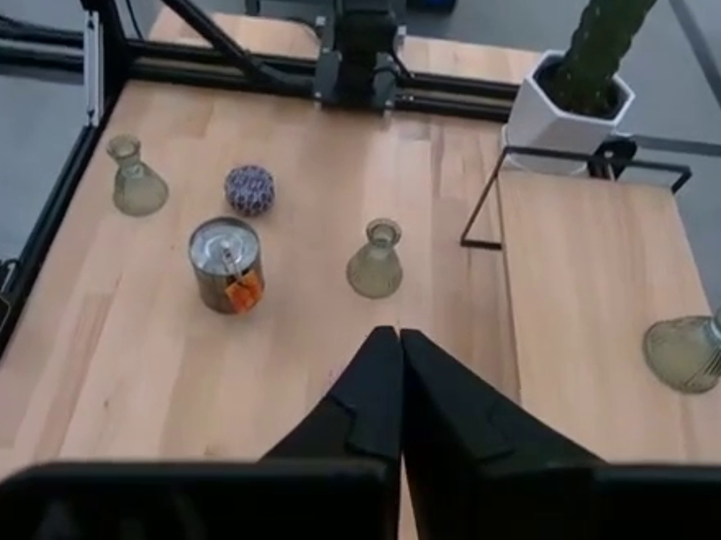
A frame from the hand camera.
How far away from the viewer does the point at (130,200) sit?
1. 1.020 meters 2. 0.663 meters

2. 0.663 meters

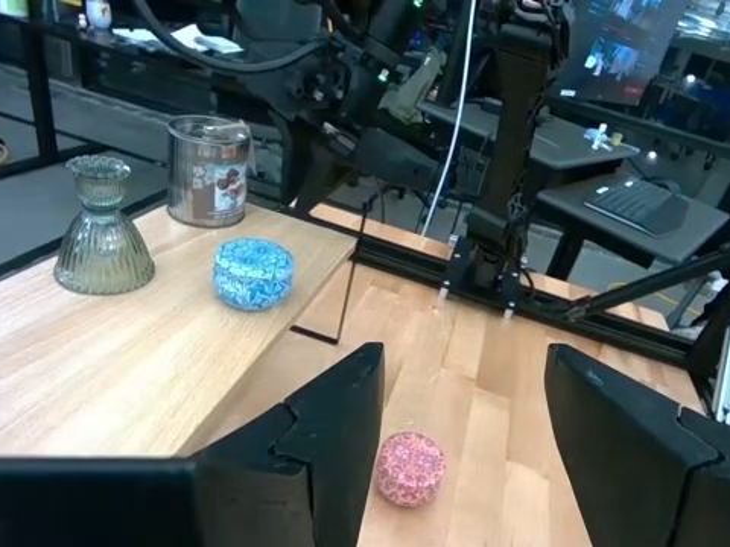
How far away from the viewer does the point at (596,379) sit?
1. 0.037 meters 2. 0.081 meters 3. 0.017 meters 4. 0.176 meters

2. 0.081 meters

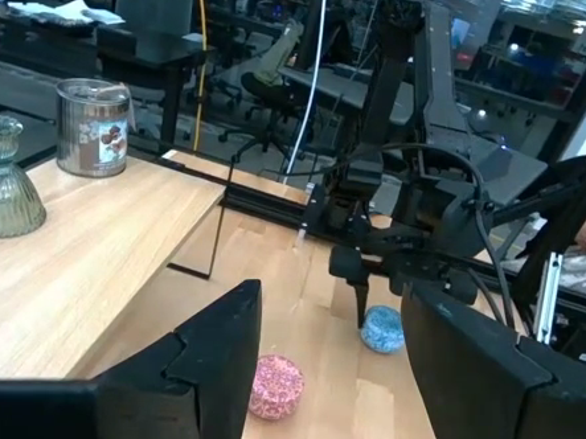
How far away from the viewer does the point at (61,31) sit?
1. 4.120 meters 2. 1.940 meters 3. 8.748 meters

2. 1.940 meters

